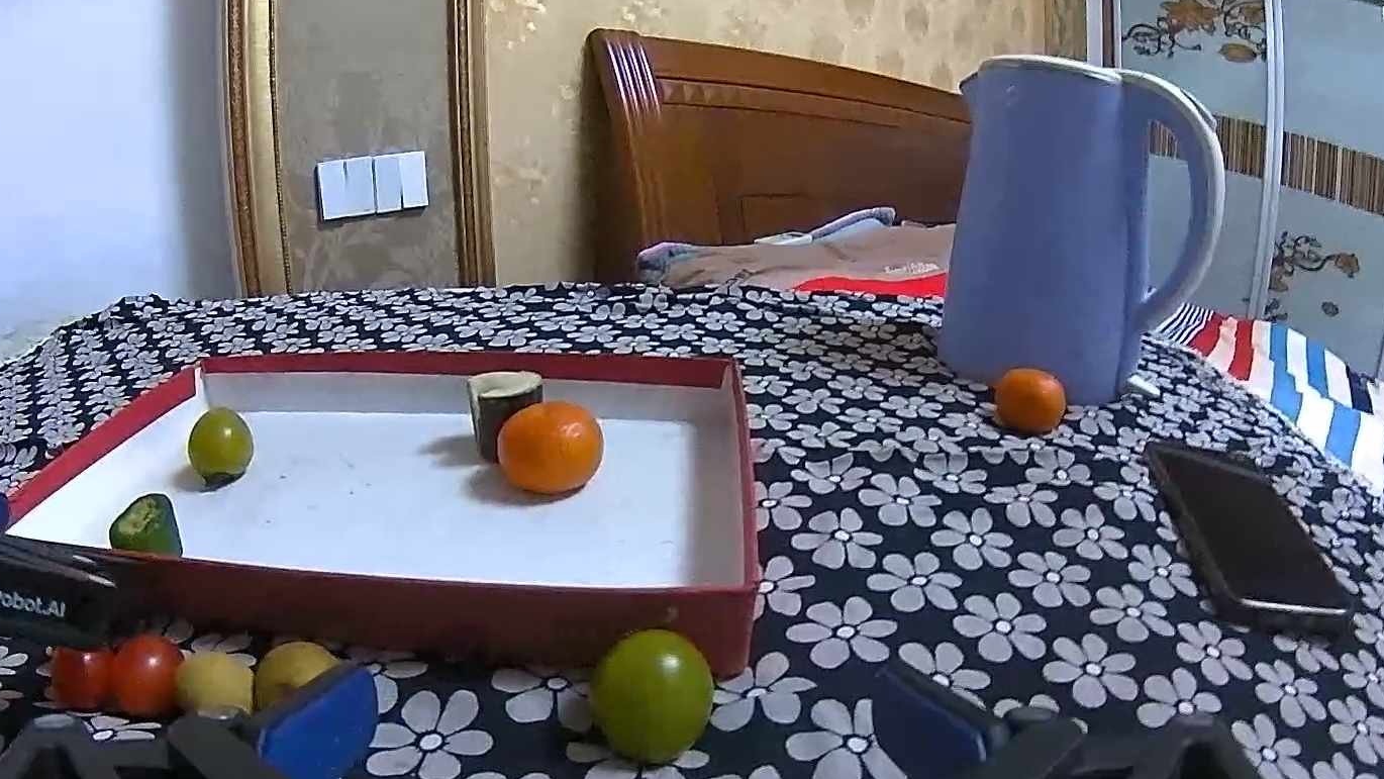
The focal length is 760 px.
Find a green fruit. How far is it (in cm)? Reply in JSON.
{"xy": [653, 694], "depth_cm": 18.2}
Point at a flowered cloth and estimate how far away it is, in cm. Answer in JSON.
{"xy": [951, 553], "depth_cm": 28.1}
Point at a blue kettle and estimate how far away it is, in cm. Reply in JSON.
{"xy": [1067, 229], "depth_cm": 40.8}
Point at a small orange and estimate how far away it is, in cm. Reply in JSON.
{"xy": [1031, 398], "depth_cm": 38.4}
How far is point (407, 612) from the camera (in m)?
0.225
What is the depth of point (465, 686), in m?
0.221
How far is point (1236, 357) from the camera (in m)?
1.325
